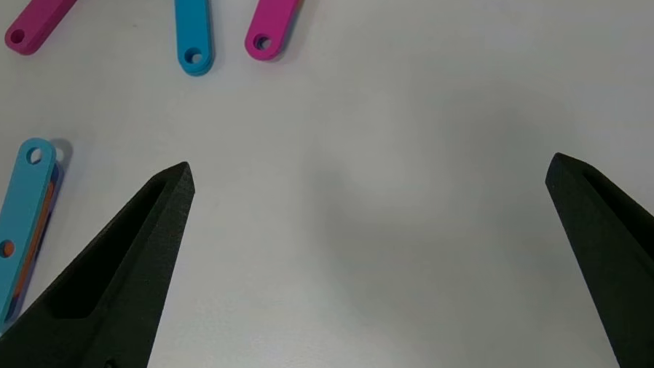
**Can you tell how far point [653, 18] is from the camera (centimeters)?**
Somewhere near 23.8 cm.

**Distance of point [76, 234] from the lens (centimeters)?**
Roughly 25.3 cm.

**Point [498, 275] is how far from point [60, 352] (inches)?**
They're about 7.5 in apart.

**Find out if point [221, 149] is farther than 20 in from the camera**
nope

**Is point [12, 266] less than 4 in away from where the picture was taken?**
nope

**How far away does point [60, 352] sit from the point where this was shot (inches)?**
It's about 2.9 in away.

